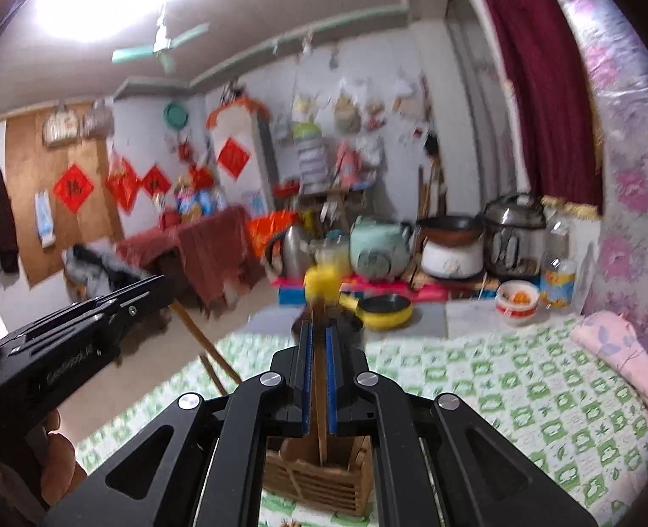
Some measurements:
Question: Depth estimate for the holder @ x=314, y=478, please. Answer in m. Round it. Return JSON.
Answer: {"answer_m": 0.19}

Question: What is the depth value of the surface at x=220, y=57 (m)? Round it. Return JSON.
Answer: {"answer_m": 1.76}

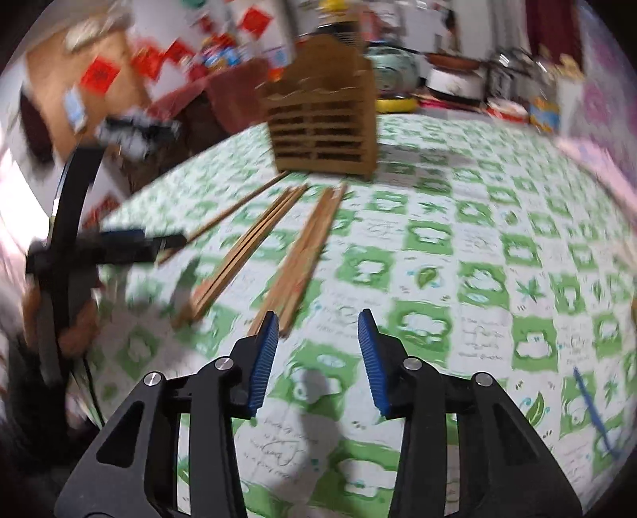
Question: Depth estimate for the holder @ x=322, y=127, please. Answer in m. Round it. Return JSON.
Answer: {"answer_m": 0.27}

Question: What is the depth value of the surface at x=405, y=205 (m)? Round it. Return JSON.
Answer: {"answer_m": 0.24}

